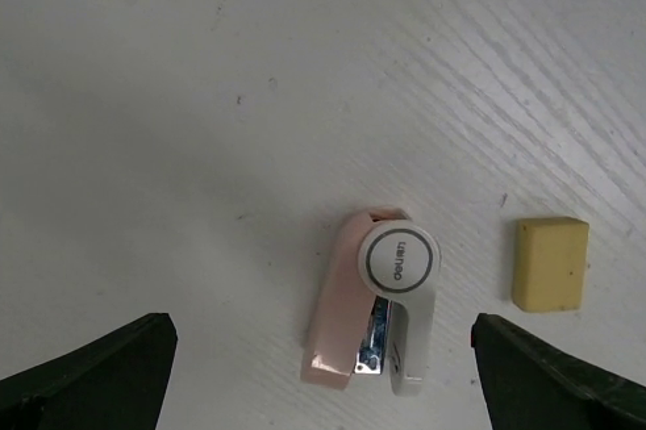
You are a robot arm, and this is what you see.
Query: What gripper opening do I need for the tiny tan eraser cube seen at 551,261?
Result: 2.5cm.
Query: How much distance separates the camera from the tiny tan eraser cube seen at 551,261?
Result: 17.9cm.
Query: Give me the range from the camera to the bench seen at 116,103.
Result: 16.2cm.
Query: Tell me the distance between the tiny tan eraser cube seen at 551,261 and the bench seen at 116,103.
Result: 15.4cm.
